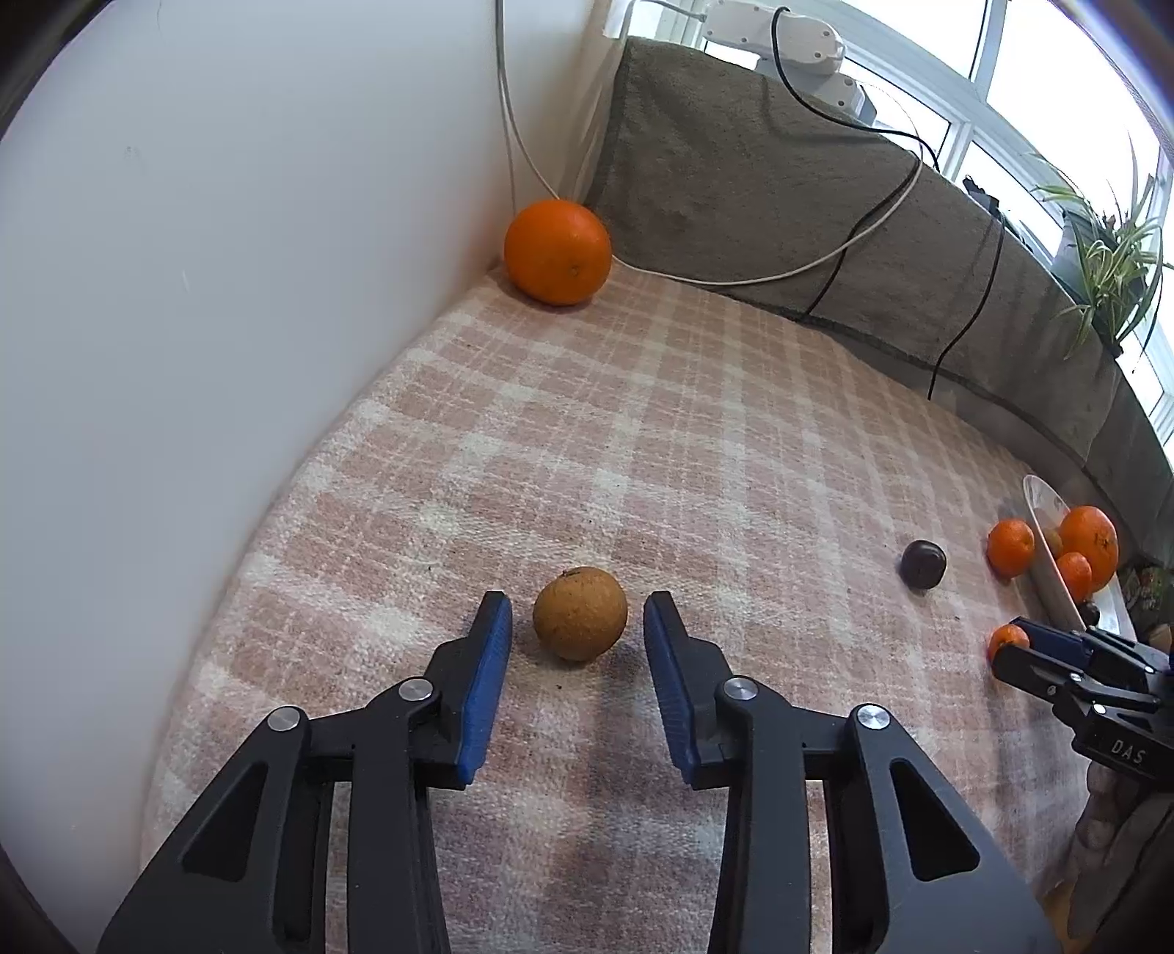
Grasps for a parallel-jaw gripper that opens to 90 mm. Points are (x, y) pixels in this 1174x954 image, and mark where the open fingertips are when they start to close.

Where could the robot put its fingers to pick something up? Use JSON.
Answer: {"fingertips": [[895, 529], [946, 604]]}

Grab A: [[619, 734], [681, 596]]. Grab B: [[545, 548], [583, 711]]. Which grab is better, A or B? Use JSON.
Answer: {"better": "B", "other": "misses"}

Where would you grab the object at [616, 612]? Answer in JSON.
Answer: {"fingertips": [[501, 585], [650, 660]]}

